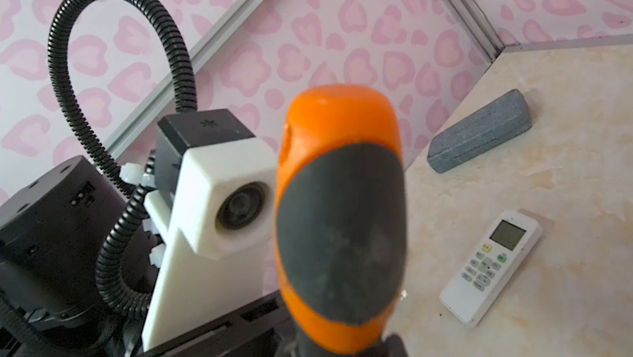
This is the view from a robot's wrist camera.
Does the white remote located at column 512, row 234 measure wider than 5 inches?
No
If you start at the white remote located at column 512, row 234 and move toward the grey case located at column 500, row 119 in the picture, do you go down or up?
up
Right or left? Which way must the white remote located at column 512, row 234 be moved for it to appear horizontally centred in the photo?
left
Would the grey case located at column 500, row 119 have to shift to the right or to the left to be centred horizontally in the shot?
left
